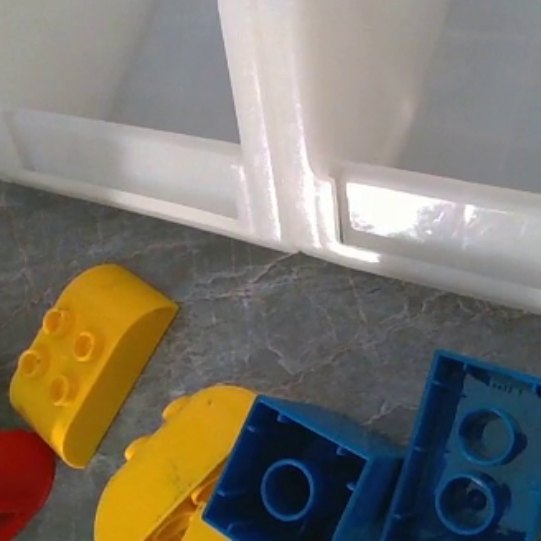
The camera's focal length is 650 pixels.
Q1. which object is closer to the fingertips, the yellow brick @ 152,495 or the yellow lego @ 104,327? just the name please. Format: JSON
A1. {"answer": "yellow brick"}

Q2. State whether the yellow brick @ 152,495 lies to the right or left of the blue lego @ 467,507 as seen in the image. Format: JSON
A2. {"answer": "left"}

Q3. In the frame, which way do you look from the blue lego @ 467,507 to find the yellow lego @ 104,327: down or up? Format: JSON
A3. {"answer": "up"}

